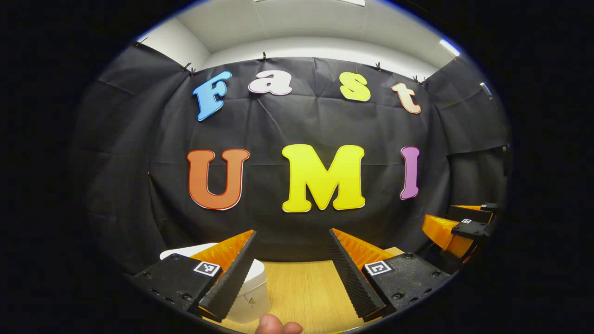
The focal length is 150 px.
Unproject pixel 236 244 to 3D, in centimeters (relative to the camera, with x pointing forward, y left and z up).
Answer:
(10.6, 5.1, -7.0)

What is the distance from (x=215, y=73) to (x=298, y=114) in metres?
0.71

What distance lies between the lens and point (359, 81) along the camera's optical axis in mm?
647

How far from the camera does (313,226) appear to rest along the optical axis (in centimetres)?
55.7

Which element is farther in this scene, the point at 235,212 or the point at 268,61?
the point at 268,61

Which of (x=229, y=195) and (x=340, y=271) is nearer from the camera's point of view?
(x=340, y=271)

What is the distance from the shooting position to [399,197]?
1.852ft

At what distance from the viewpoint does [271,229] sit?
0.55 metres

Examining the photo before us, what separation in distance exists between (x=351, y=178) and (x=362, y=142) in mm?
195

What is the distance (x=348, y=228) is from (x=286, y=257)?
31.0 cm

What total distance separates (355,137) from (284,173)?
1.192 ft

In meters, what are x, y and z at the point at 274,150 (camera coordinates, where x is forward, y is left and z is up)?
(0.592, 0.090, 0.099)

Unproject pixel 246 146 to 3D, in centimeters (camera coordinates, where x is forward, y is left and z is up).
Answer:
(59.5, 21.2, 12.5)

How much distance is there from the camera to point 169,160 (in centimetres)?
54.3

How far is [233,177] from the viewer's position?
0.57 m

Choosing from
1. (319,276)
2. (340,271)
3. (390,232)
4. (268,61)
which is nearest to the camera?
(340,271)

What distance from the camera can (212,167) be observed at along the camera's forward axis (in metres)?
0.58

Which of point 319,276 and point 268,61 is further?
point 268,61

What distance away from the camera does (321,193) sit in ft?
1.87

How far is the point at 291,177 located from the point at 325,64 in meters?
0.79

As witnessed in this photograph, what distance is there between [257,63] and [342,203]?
1015 millimetres

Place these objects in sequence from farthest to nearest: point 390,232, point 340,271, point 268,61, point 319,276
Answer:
1. point 268,61
2. point 390,232
3. point 319,276
4. point 340,271

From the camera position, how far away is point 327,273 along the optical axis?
0.50 meters
